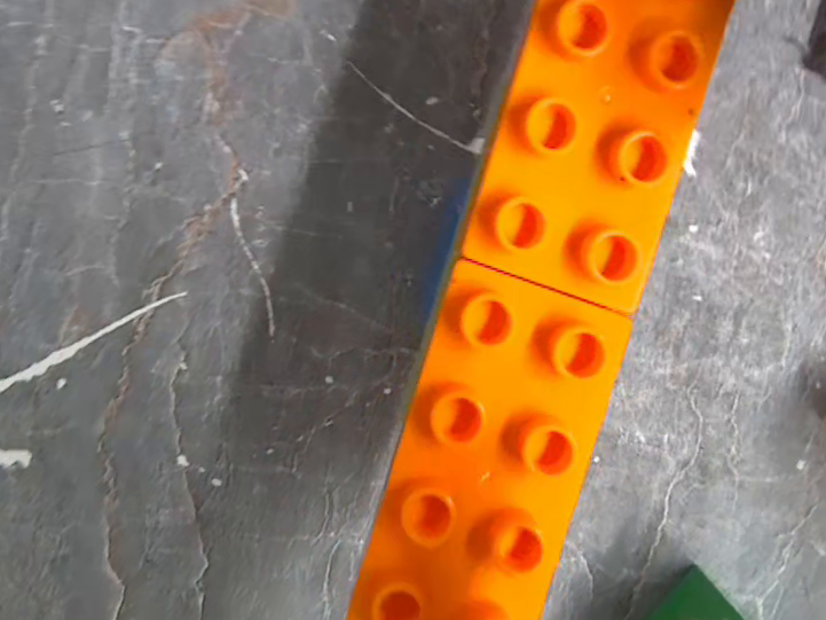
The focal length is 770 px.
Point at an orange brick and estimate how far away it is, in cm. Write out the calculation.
Pixel: (525, 347)
Edge pixels: (399, 445), (576, 501)
Apparent size = √((576 − 399)² + (501 − 445)²) = 186 px
True size ≈ 3.1 cm
Depth = focal length × true size / apparent size = 770 × 3.1 / 186 = 12.8 cm
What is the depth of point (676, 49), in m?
0.12
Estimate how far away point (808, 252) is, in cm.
18.7
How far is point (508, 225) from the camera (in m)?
0.13
